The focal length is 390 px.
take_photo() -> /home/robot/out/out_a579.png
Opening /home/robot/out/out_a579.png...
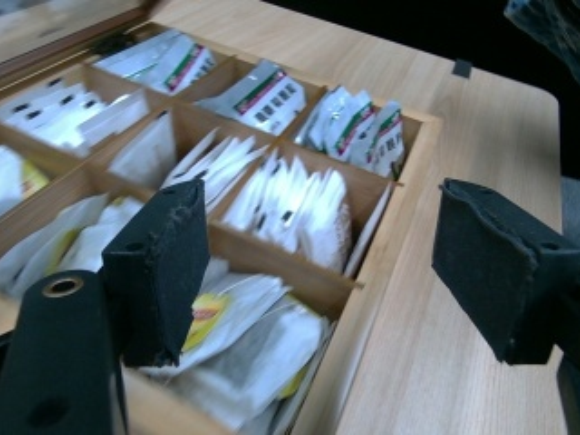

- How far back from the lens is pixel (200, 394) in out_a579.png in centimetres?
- approximately 13.1 centimetres
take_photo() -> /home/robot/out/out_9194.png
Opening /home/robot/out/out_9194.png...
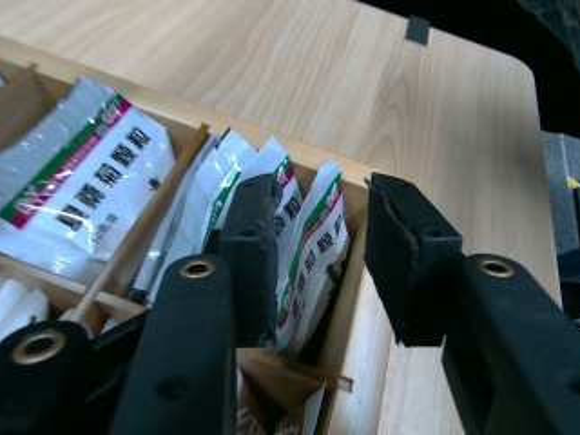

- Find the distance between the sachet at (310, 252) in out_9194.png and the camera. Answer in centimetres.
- approximately 12.8 centimetres
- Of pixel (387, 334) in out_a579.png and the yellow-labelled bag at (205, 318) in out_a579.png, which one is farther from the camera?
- pixel (387, 334) in out_a579.png
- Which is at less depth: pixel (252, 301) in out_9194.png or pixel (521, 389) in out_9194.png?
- pixel (521, 389) in out_9194.png
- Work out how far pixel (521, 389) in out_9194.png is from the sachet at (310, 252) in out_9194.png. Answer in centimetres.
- approximately 8.2 centimetres
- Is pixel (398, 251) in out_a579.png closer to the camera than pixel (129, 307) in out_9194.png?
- nope
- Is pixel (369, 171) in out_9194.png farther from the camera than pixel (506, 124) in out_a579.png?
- nope
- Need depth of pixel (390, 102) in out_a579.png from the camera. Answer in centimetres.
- approximately 24.9 centimetres
